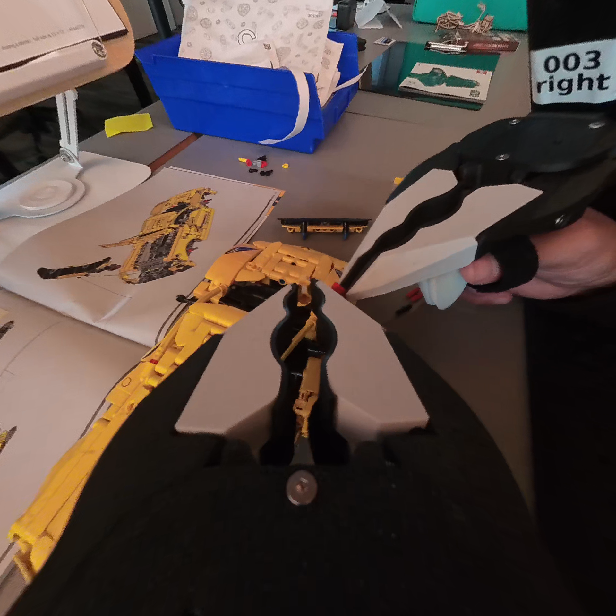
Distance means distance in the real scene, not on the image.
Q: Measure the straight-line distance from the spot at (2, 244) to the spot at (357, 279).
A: roughly 41.1 cm
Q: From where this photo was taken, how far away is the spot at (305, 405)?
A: roughly 16.0 cm
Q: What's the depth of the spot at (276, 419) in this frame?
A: roughly 7.1 cm
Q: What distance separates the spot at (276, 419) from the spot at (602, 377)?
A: roughly 25.6 cm
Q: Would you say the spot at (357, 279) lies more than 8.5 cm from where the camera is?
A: yes
